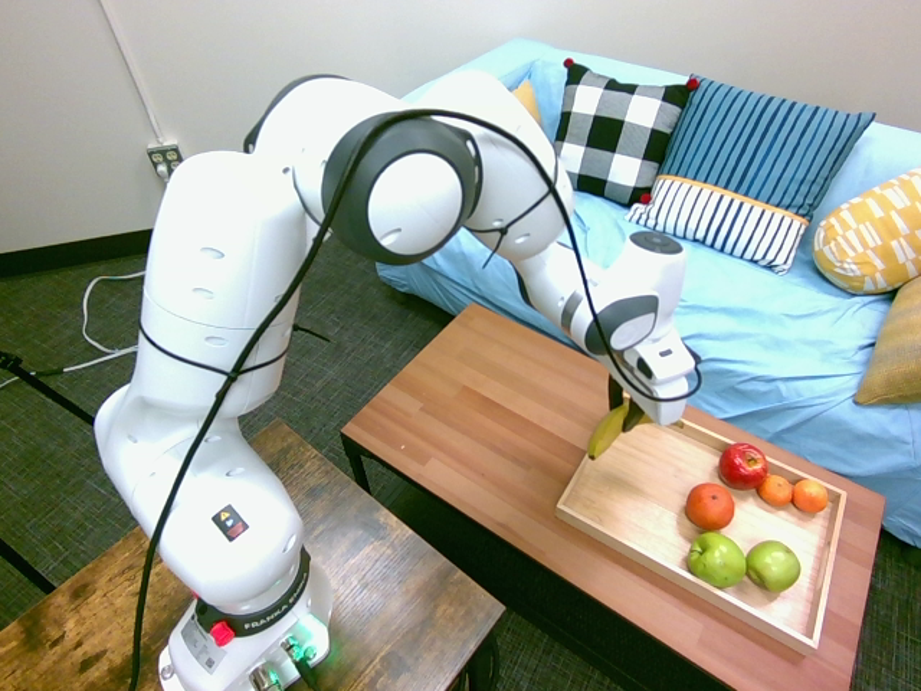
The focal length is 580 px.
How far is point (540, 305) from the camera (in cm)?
78.7
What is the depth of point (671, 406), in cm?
81.1
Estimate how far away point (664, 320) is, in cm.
78.5
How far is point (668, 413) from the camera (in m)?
0.818
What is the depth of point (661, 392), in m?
0.796
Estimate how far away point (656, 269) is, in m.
0.723
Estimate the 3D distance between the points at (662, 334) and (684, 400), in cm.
10.1
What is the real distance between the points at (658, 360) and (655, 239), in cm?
16.4
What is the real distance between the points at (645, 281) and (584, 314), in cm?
8.6
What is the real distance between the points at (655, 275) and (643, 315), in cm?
5.4
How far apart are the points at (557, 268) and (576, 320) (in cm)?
8.1
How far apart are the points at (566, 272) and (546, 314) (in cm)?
6.4
